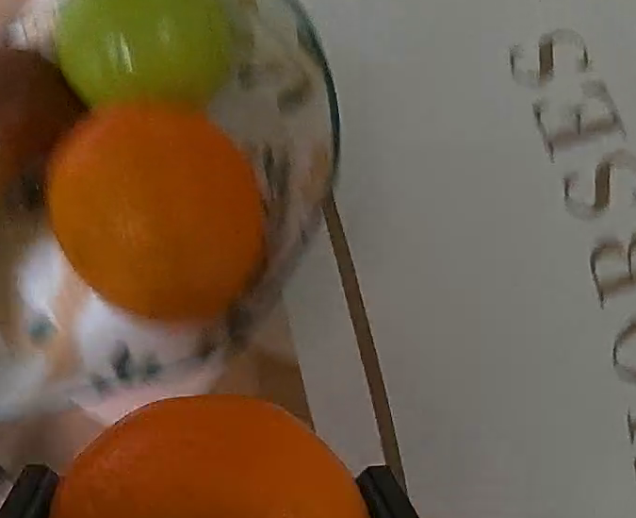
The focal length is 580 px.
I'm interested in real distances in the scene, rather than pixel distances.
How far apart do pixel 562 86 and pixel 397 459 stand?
13.1 cm

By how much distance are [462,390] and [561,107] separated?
96 mm

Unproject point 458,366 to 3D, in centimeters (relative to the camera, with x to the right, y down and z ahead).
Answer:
(4.3, 3.1, 17.1)

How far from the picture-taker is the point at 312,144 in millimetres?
170

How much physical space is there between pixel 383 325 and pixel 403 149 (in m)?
0.057

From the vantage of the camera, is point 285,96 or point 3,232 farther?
point 3,232

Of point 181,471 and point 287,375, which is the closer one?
point 181,471

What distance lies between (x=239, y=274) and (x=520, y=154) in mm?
97

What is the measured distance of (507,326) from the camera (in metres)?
0.170

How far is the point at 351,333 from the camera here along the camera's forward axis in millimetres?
182

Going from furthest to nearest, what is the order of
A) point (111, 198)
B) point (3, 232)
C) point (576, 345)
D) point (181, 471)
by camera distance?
point (3, 232) > point (576, 345) > point (111, 198) > point (181, 471)

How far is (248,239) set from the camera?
0.494 ft

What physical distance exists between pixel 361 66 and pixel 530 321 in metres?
0.101

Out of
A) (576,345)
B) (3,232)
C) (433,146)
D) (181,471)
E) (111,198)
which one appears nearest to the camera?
(181,471)

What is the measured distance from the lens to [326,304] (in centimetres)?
18.6

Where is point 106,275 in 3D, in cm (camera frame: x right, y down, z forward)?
(-5.4, 0.4, 14.2)

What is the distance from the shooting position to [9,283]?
0.215 metres

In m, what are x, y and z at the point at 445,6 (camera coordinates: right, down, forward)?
(0.048, -0.090, 0.191)

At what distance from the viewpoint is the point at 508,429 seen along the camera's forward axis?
164 mm

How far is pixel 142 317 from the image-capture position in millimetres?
151

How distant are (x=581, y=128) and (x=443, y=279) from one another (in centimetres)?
6.8

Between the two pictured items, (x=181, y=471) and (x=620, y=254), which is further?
(x=620, y=254)

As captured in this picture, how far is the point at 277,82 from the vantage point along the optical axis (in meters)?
0.185
